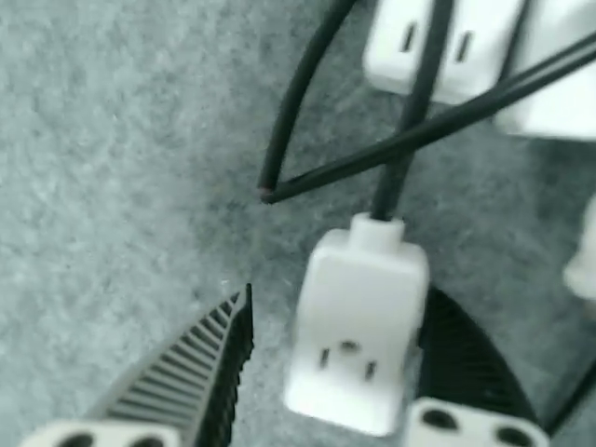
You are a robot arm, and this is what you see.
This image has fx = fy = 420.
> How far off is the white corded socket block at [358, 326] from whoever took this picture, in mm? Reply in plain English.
Measured from the camera, the white corded socket block at [358, 326] is 112 mm away.
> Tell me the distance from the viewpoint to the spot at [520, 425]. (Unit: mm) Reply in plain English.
The camera is separated from the spot at [520, 425] by 72 mm.
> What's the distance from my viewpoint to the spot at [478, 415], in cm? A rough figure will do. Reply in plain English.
Looking through the camera, the spot at [478, 415] is about 7 cm away.
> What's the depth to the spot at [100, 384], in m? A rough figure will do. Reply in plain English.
The spot at [100, 384] sits 0.17 m from the camera.
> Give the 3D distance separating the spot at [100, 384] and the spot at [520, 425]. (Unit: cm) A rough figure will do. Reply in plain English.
The distance separating the spot at [100, 384] and the spot at [520, 425] is roughly 16 cm.
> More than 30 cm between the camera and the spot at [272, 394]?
no
